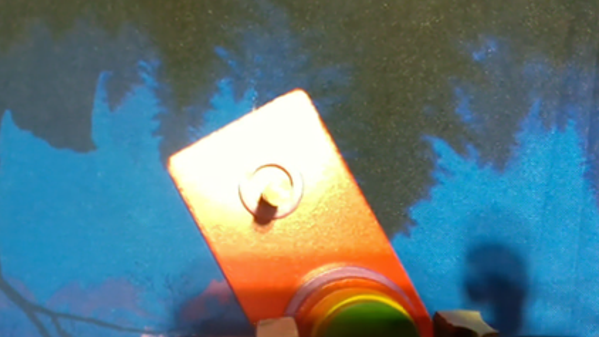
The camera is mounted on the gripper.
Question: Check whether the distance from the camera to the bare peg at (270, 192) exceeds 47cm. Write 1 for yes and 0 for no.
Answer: 0

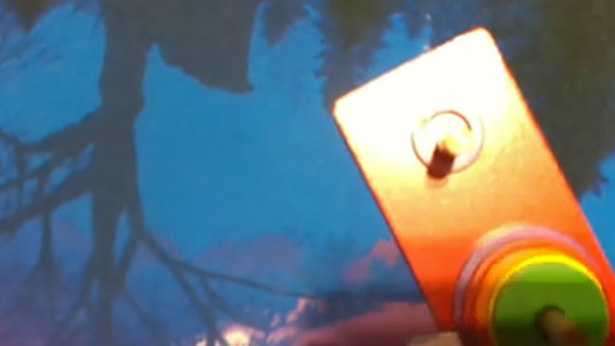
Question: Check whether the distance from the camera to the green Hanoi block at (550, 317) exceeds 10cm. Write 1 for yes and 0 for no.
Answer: 1

